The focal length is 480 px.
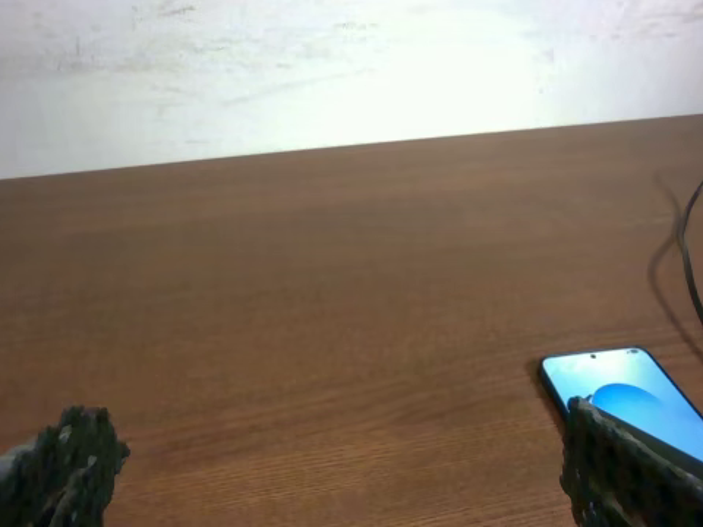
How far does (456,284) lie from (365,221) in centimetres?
12.2

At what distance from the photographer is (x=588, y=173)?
548 mm

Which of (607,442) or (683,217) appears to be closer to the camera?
(607,442)

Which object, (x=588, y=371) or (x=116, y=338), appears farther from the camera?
(x=116, y=338)

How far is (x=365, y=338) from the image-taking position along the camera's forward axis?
0.34 meters

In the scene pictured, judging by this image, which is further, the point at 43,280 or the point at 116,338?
the point at 43,280

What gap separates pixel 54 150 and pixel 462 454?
553 millimetres

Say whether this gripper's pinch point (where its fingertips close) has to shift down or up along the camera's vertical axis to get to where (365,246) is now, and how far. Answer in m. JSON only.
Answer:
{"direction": "up", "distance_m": 0.049}

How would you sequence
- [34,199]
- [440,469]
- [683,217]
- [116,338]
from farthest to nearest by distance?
[34,199]
[683,217]
[116,338]
[440,469]

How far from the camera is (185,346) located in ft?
1.10

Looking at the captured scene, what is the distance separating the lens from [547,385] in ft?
0.99

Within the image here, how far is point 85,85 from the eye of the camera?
51.6 centimetres

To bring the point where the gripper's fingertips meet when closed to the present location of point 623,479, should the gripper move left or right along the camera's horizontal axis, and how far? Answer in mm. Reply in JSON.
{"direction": "right", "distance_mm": 47}

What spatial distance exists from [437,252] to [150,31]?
1.254 feet

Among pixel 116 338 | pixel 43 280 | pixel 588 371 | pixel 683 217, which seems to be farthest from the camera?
pixel 683 217

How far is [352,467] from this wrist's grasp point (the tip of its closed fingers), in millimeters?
183

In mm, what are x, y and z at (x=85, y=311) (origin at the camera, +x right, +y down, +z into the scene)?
(-208, 37, 367)

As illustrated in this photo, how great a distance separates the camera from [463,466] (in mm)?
261

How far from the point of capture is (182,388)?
0.30m

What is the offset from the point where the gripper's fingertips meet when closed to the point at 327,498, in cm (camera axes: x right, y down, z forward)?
(-1.0, 8.9, 15.2)

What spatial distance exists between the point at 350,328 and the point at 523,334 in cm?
12.4

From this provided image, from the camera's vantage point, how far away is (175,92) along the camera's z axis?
540mm

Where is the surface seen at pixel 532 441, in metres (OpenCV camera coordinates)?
(0.104, 0.102, 0.274)

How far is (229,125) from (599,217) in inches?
16.69

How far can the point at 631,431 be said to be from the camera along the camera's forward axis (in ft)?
0.26

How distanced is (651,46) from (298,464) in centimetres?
68.4

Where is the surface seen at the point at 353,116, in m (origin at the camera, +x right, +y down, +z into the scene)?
(0.002, -0.185, 0.599)
